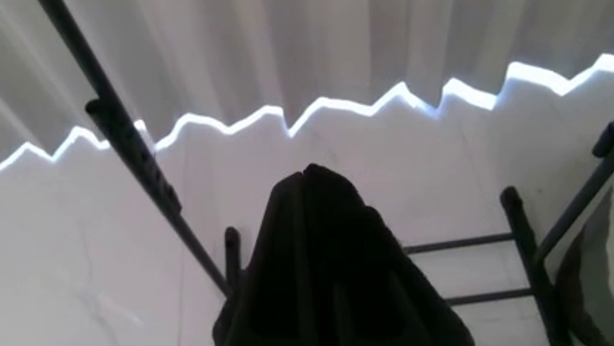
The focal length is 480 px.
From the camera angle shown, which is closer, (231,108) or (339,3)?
(339,3)

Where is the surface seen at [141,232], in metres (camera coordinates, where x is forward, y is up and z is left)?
(1.285, -0.164, 0.452)

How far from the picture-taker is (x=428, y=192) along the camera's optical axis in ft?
4.27

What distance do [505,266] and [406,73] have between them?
60.8 centimetres

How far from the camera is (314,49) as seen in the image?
1318mm

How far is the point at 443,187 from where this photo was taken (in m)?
1.31

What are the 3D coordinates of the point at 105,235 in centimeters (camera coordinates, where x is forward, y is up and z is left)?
(128.6, -17.4, 55.4)

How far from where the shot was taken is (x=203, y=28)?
1.18m

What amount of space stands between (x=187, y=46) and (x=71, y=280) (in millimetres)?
686

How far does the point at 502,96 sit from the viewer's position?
1450mm

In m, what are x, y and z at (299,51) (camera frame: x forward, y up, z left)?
(1.304, 0.323, 0.020)

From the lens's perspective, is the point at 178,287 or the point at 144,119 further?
the point at 144,119

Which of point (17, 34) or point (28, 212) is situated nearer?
point (17, 34)

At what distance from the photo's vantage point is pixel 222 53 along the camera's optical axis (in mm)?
1262

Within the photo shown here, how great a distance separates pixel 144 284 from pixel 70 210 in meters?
0.34

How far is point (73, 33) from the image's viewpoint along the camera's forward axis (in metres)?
0.49

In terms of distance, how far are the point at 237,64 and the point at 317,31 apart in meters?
0.23

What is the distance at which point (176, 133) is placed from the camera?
4.776 ft

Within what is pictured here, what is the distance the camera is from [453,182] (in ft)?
4.30

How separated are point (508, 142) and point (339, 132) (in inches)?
18.01

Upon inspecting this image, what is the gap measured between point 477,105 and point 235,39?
28.10 inches
